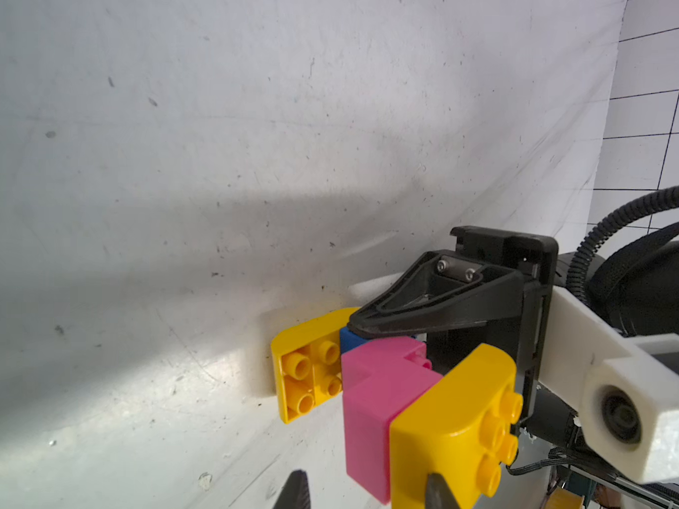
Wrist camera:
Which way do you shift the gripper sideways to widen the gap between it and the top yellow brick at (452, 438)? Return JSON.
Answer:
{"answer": "left"}
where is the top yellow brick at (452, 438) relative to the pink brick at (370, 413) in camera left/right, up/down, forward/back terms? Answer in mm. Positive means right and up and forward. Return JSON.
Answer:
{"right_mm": 22, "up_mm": -2, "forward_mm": -12}
